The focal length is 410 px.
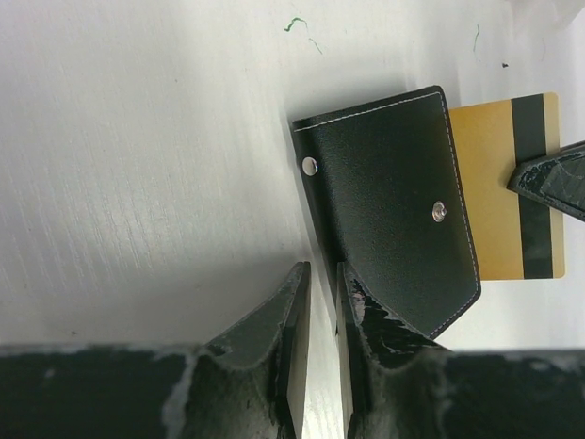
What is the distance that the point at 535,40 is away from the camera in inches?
10.78

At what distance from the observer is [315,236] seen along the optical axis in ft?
0.508

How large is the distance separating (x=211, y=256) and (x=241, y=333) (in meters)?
0.048

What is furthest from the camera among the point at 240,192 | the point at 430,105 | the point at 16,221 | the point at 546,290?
the point at 546,290

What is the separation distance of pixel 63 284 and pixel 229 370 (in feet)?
0.268

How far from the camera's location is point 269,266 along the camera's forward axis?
14.3cm

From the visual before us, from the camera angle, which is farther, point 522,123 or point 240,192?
point 522,123

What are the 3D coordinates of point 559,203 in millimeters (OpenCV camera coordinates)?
(115, -7, 165)

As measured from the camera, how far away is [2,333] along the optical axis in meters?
0.098

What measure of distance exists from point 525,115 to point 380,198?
0.077 metres

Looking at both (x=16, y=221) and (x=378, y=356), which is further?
(x=16, y=221)

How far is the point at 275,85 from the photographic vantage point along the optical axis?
0.464 feet

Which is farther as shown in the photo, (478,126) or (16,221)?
(478,126)

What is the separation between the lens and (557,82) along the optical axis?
0.303 m

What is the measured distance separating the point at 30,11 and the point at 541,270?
205 millimetres

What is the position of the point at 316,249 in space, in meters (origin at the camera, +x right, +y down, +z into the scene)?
(0.009, 0.011, 0.155)

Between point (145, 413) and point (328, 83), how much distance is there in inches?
5.66

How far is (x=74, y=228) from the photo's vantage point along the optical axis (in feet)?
0.349

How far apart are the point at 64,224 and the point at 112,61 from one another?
0.044 meters

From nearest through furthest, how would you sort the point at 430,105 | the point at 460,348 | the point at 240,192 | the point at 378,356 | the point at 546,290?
the point at 378,356
the point at 240,192
the point at 430,105
the point at 460,348
the point at 546,290

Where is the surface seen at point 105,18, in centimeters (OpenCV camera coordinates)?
(-4.8, -5.2, 10.9)

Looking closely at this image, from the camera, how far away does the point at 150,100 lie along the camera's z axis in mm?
116

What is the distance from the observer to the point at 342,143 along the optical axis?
14.3 centimetres
